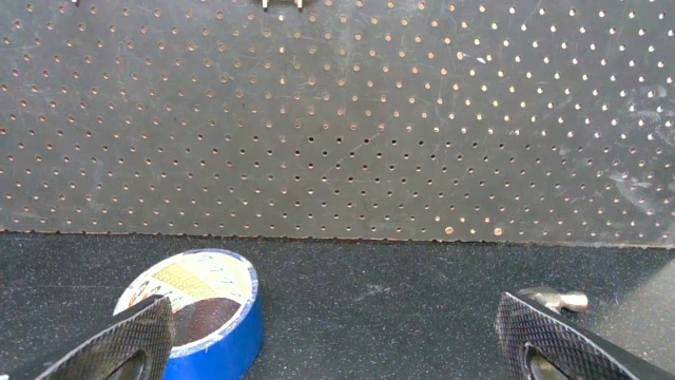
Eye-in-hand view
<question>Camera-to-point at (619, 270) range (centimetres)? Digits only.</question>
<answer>33.0</answer>
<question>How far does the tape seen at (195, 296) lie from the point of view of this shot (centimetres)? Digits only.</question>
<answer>28.0</answer>
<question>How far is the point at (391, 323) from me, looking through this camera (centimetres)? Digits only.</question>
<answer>27.1</answer>
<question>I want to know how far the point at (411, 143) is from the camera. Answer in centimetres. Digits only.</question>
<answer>31.9</answer>
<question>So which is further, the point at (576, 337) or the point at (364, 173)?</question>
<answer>point at (364, 173)</answer>
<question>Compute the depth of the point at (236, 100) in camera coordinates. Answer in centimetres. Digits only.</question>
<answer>30.7</answer>
